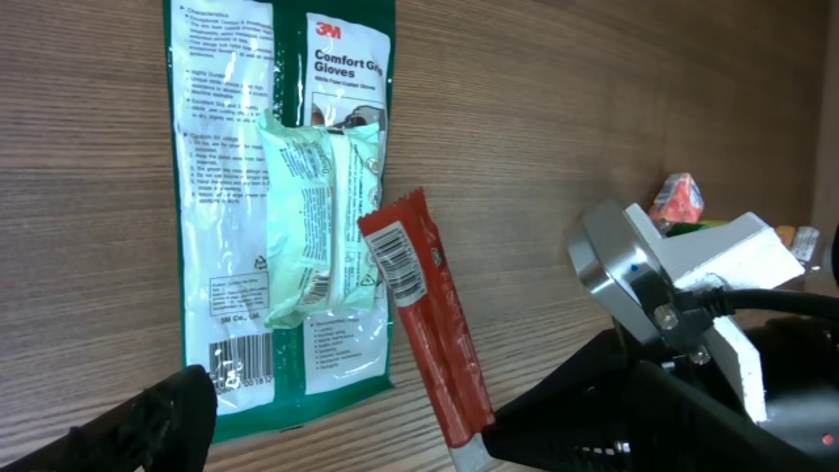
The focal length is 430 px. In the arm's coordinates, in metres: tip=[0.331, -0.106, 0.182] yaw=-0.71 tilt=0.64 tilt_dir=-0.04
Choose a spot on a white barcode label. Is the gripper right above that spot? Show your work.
White barcode label: pixel (388, 241)
Going straight down, the gripper lands at: (267, 276)
Gap right in the image ≈ 0.029 m
Gap up in the image ≈ 0.026 m
Image right, in the arm's axes = (cos(yaw), sin(yaw)) = (cos(-0.71), sin(-0.71)) = (0.758, -0.652)
Image up, in the arm's axes = (-sin(yaw), cos(yaw)) = (0.652, 0.758)
Move = gap right · image right + gap up · image up = 0.029 · (0.758, -0.652) + 0.026 · (0.652, 0.758) = (0.039, 0.001) m
New position = tip + move = (0.331, -0.106) + (0.039, 0.001) = (0.370, -0.105) m
Length of the move = √(0.039² + 0.001²) = 0.039 m
Lined up (within 0.02 m)? 0.039 ≥ 0.02, so no
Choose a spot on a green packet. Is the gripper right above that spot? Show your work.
Green packet: pixel (321, 157)
Going straight down, the gripper lands at: (267, 276)
Gap right in the image ≈ 0.026 m
Gap up in the image ≈ 0.065 m
Image right, in the arm's axes = (cos(yaw), sin(yaw)) = (cos(-0.71), sin(-0.71)) = (0.758, -0.652)
Image up, in the arm's axes = (-sin(yaw), cos(yaw)) = (0.652, 0.758)
Move = gap right · image right + gap up · image up = 0.026 · (0.758, -0.652) + 0.065 · (0.652, 0.758) = (0.062, 0.032) m
New position = tip + move = (0.331, -0.106) + (0.062, 0.032) = (0.393, -0.074) m
Length of the move = √(0.062² + 0.032²) = 0.070 m
Lined up (within 0.02 m)? 0.070 ≥ 0.02, so no
